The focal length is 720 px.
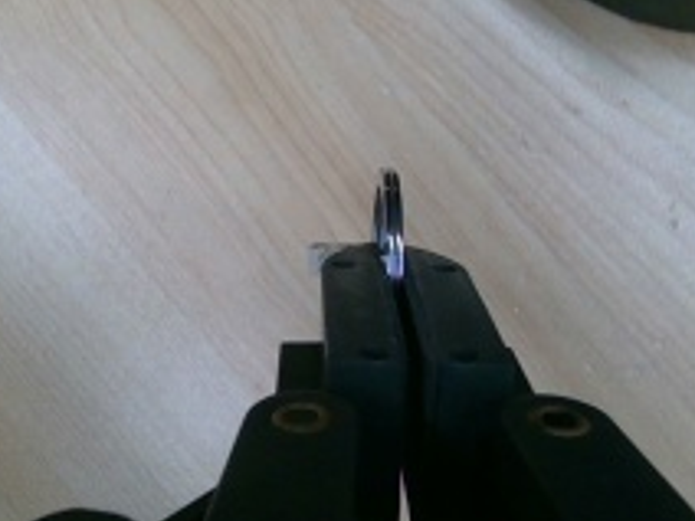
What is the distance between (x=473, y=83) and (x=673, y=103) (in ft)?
0.182

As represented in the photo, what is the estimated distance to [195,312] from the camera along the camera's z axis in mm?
203

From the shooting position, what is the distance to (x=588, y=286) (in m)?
0.202

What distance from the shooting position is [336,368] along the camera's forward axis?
79 millimetres

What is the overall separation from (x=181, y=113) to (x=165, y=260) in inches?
1.66

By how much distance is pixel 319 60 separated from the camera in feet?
0.659

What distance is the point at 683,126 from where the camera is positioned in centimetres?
20.0

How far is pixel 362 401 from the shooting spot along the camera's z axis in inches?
3.11

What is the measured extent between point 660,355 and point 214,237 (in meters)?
0.131

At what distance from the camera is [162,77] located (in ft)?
0.661

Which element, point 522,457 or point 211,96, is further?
point 211,96

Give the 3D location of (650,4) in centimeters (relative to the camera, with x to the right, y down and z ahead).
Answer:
(7.8, -6.6, 18.7)

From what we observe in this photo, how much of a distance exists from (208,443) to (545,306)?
0.104m

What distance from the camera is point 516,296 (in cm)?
20.3

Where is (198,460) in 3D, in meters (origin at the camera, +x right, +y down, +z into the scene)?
(-0.043, 0.058, 0.205)

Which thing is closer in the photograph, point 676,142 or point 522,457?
point 522,457
